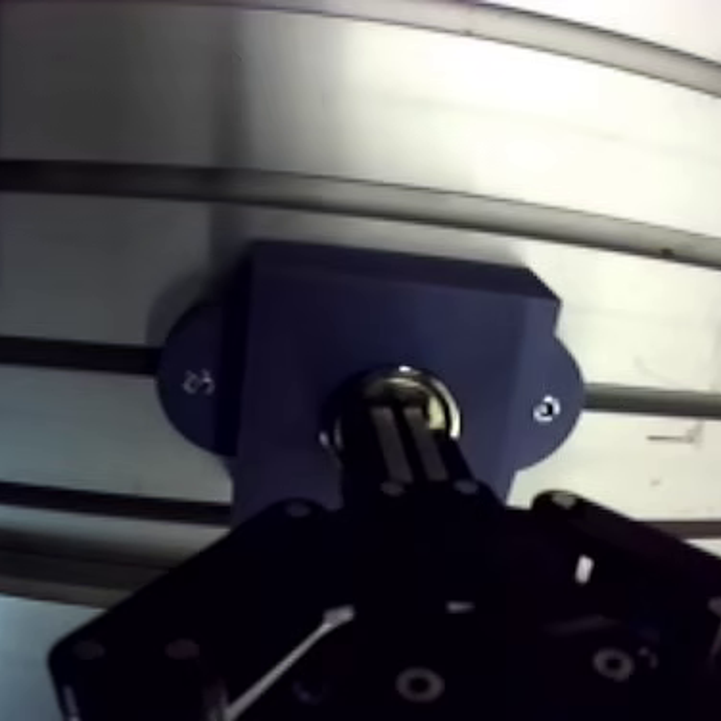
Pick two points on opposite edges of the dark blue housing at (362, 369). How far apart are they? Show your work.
Real size: about 11.1 cm
Edges: (158, 390), (566, 349)
Apparent size = sqrt((566 - 158)^2 + (390 - 349)^2) = 410 px
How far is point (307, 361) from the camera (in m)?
0.173
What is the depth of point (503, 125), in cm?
17.2
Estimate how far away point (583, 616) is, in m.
0.092
